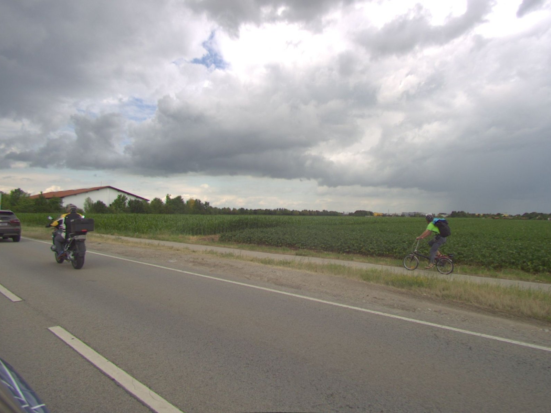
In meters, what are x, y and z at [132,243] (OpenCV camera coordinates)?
(-7.04, 1.76, 17.02)

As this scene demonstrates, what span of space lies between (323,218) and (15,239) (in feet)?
106

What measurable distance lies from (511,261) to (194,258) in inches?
423

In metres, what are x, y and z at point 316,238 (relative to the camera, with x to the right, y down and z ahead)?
(2.06, 1.55, 17.20)

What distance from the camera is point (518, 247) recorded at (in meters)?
11.8

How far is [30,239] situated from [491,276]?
23582 mm

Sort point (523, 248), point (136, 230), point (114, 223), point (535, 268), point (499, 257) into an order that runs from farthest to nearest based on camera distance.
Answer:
point (114, 223) → point (136, 230) → point (523, 248) → point (499, 257) → point (535, 268)

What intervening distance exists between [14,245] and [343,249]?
1540 centimetres

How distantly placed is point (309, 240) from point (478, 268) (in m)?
7.77

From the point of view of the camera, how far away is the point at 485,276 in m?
9.94

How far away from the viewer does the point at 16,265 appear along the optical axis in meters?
9.86

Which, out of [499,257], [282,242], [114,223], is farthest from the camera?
[114,223]

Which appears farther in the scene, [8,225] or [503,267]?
[8,225]

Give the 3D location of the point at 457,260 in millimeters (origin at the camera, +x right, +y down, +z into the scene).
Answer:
(5372, 1534, 10050)

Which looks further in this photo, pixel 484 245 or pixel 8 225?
pixel 8 225

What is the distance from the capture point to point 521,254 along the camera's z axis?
1079cm

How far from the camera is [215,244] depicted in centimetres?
1962

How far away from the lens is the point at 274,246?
1746cm

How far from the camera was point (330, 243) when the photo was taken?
50.3 feet

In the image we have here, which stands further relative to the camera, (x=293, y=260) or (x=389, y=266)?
(x=293, y=260)

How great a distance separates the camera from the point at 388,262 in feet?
40.9

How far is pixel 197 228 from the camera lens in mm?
27357

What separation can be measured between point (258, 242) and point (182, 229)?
10.2m
